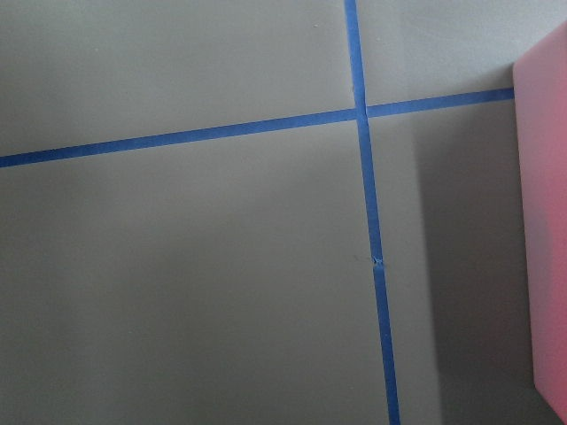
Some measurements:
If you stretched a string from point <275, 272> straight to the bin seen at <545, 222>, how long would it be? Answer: about 22.6 cm
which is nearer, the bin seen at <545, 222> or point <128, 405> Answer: the bin seen at <545, 222>
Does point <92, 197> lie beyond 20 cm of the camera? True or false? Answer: true
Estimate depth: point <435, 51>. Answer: about 35.5 cm
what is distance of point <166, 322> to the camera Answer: about 39.0 cm
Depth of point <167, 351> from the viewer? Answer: about 39.3 cm
